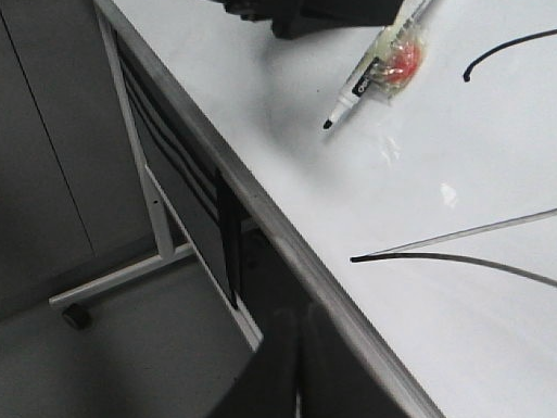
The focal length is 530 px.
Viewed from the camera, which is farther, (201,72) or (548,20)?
(201,72)

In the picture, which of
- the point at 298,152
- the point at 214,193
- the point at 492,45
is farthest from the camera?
the point at 214,193

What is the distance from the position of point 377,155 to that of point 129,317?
108.5cm

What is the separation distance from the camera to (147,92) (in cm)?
76.0

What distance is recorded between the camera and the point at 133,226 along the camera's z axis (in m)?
1.24

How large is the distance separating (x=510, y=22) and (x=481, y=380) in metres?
0.20

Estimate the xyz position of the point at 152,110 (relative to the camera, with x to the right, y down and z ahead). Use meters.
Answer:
(-0.179, -0.141, 0.767)

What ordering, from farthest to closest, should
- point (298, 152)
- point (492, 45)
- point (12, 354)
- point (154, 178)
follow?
point (12, 354), point (154, 178), point (298, 152), point (492, 45)

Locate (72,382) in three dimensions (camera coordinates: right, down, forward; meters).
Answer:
(-0.457, 0.385, 1.219)

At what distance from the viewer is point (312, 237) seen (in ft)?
1.23

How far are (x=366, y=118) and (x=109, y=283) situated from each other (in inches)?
42.62

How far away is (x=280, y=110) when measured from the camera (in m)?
0.42

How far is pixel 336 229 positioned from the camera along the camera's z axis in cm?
36.3

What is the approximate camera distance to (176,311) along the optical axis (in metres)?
1.31

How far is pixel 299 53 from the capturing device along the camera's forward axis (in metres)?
0.42

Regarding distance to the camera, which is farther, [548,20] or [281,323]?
[548,20]

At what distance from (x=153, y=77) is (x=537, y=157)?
390 millimetres

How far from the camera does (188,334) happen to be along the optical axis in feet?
4.15

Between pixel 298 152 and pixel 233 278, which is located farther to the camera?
pixel 233 278

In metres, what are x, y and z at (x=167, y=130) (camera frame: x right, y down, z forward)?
(-0.152, -0.108, 0.741)

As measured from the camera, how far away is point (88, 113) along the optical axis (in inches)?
39.08

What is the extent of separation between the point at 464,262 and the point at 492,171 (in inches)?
2.13

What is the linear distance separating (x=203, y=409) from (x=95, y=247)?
437 mm
